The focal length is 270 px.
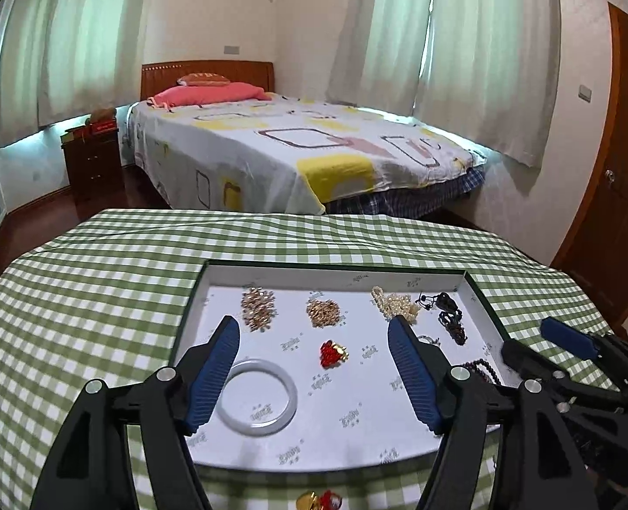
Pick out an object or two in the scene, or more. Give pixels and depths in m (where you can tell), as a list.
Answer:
- red charm [332,355]: 0.229 m
- white bangle [258,397]
- white-lined tray [417,450]: 0.165 m

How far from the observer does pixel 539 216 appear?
1.195 metres

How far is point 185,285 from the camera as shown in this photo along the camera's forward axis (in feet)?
0.954

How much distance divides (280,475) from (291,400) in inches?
2.59

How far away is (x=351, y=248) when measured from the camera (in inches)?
14.62

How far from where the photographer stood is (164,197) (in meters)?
1.113

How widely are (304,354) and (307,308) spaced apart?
5.7 centimetres

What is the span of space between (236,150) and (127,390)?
0.604m

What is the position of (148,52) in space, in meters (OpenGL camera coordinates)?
(-1.373, 1.670, -1.414)

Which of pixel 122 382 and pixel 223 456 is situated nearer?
pixel 223 456

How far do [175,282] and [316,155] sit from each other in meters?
0.390

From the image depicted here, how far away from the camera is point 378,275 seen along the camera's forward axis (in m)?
0.309

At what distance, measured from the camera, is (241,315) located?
0.266m

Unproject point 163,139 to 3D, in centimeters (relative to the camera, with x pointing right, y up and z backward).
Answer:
(-64.7, 49.6, -94.7)

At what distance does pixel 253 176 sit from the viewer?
555 mm

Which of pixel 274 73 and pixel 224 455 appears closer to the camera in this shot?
pixel 224 455

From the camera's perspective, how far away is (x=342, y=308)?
292 mm

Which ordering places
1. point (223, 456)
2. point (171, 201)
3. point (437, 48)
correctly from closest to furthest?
point (223, 456), point (171, 201), point (437, 48)
